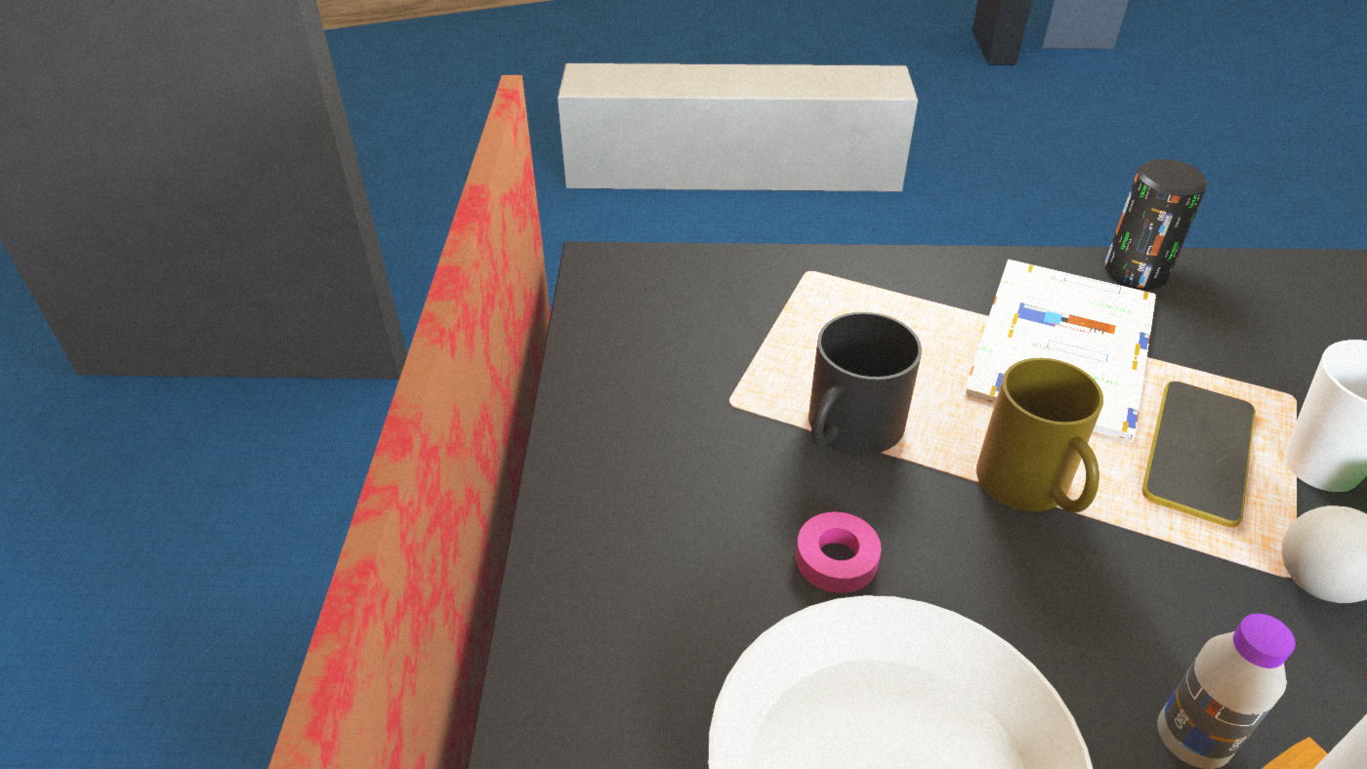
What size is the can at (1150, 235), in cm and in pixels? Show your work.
Actual size ≈ 13.3 cm
Endpoints: (1131, 287), (1178, 161)
Size in pixels = √((1178 − 1131)² + (287 − 161)²) = 134 px
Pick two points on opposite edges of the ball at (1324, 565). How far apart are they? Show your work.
Actual size ≈ 6.8 cm
Endpoints: (1324, 506), (1324, 599)
Size in pixels = 599 − 506 = 93 px
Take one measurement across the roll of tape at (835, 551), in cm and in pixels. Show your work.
Actual size ≈ 6.4 cm
Endpoints: (796, 544), (878, 560)
Size in pixels = √((878 − 796)² + (560 − 544)²) = 84 px
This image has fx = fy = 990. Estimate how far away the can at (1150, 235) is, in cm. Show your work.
Distance from the camera = focal length × actual size ÷ size in pixels = 990 × 13.3 ÷ 134 = 98.3 cm
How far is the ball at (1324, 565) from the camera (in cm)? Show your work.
Distance from the camera = focal length × actual size ÷ size in pixels = 990 × 6.8 ÷ 93 = 72.4 cm
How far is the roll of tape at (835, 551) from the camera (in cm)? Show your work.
Distance from the camera = focal length × actual size ÷ size in pixels = 990 × 6.4 ÷ 84 = 75.4 cm
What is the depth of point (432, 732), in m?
0.68
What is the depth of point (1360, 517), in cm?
72.3
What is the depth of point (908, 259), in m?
1.08
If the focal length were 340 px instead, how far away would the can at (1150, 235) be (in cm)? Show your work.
Distance from the camera = focal length × actual size ÷ size in pixels = 340 × 13.3 ÷ 134 = 33.7 cm
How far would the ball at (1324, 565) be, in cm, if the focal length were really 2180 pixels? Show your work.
Distance from the camera = focal length × actual size ÷ size in pixels = 2180 × 6.8 ÷ 93 = 159.4 cm
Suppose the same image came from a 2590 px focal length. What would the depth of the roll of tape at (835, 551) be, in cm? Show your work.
Distance from the camera = focal length × actual size ÷ size in pixels = 2590 × 6.4 ÷ 84 = 197.3 cm
